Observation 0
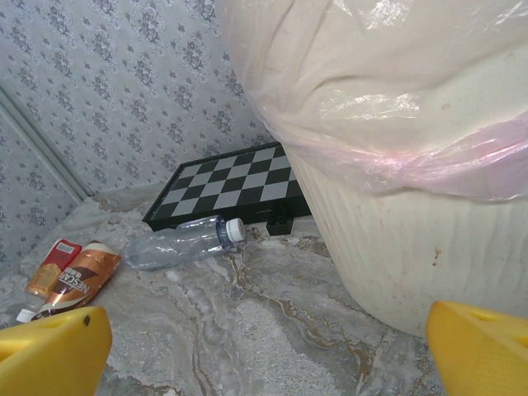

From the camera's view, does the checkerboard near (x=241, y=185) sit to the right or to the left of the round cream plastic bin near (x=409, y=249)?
left
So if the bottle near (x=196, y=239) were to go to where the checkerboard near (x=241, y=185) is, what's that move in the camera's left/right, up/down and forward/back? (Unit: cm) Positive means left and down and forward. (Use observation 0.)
[-5.6, -7.9, +8.1]
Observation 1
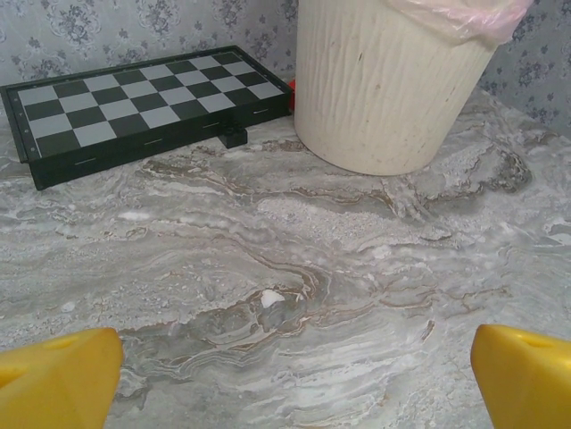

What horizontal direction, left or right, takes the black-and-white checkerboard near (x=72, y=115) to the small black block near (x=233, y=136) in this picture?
right
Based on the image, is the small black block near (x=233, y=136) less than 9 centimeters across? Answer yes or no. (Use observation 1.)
Yes.
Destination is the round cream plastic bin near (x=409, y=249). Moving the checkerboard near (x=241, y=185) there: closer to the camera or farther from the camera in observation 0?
closer
